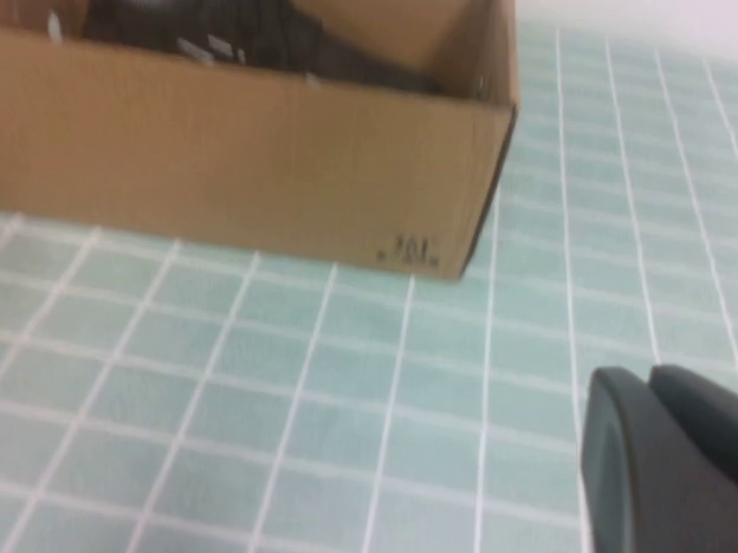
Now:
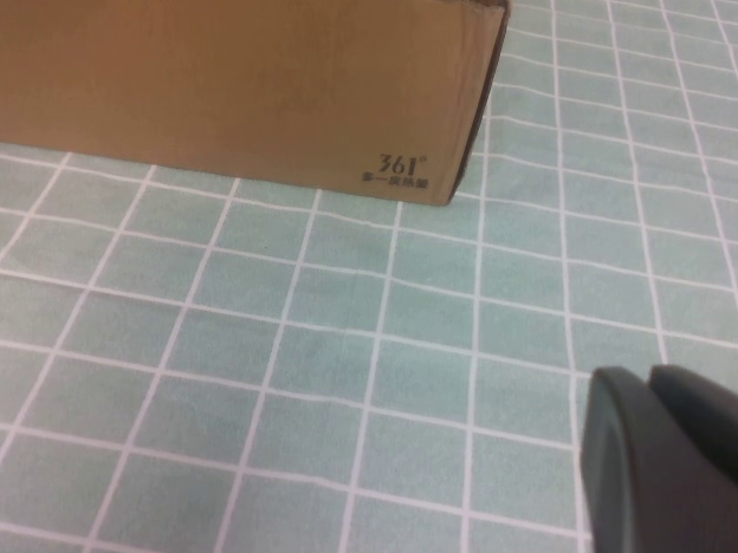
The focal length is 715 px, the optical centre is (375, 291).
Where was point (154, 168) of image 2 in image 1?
[178, 243]
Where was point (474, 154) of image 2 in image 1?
[484, 235]
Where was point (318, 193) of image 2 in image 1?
[334, 268]
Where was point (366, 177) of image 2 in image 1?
[380, 256]
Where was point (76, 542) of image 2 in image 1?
out of view
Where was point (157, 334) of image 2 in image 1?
[176, 405]
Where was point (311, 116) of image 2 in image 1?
[329, 198]
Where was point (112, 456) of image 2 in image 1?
[129, 525]
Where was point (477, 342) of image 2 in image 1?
[486, 414]
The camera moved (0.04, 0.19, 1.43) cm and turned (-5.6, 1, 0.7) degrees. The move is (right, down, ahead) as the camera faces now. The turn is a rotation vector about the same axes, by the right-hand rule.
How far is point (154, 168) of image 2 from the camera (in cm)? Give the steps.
Match in image 1: (178, 243)
Lens distortion: small
Without the rotation = (178, 243) rotated by (5.6, -1, -0.7) degrees = (161, 174)
Disparity in x = 161 − 154 = 7 px, too small to triangulate
Estimated depth ≈ 42.7 cm
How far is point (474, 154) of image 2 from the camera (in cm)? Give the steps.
Match in image 1: (484, 235)
Lens distortion: small
Without the rotation = (484, 235) rotated by (5.6, -1, -0.7) degrees = (471, 163)
Disparity in y = 163 − 154 = 9 px, too small to triangulate
Estimated depth ≈ 46.9 cm
